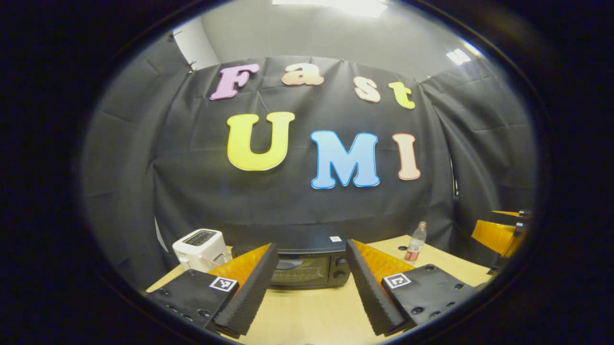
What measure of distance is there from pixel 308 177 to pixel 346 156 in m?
0.23

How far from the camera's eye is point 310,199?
0.75 metres

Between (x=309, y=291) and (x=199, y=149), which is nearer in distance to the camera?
(x=309, y=291)

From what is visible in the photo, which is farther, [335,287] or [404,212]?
[404,212]

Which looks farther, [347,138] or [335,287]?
[347,138]

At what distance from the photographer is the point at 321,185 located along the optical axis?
2.491ft

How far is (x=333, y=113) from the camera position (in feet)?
2.63

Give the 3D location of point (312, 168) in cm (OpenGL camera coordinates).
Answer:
(2.4, 3.5, -76.7)

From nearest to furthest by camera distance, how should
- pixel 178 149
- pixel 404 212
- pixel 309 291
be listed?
pixel 309 291 → pixel 178 149 → pixel 404 212

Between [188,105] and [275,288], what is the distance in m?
1.24

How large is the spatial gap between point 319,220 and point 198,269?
617 mm

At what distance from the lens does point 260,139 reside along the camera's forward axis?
29.40 inches

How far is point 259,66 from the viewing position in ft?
2.62

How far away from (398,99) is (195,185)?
1469 mm

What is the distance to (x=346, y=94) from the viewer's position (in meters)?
0.82

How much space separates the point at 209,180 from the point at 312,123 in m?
0.65

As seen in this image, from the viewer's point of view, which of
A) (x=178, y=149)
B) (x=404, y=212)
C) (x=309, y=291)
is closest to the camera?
(x=309, y=291)

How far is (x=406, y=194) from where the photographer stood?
2.609 feet

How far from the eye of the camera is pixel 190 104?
69.9cm

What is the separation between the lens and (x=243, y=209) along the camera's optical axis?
0.71 meters

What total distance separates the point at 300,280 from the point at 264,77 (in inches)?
47.47

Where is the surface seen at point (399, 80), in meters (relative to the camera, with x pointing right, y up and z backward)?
(0.783, 0.912, -0.887)

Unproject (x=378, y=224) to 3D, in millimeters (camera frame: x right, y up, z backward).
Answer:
(404, -316, -767)
